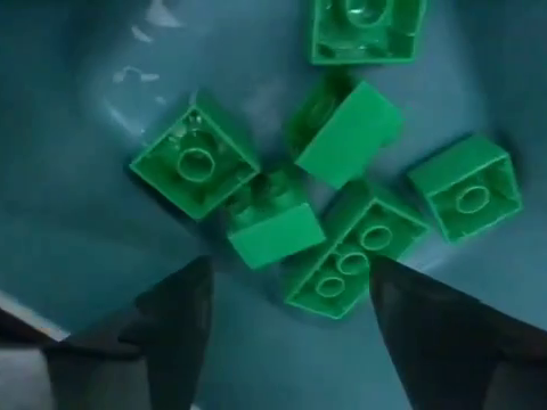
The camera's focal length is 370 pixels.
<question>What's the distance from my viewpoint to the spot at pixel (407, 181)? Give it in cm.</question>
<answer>About 17.5 cm.</answer>
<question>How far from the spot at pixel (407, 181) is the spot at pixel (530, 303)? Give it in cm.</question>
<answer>About 7.4 cm.</answer>
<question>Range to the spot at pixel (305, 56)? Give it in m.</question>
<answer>About 0.136 m.</answer>
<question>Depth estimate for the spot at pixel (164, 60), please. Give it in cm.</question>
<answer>About 13.2 cm.</answer>
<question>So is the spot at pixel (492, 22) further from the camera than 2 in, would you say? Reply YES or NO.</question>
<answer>YES.</answer>
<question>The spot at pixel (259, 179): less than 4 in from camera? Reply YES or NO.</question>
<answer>NO.</answer>
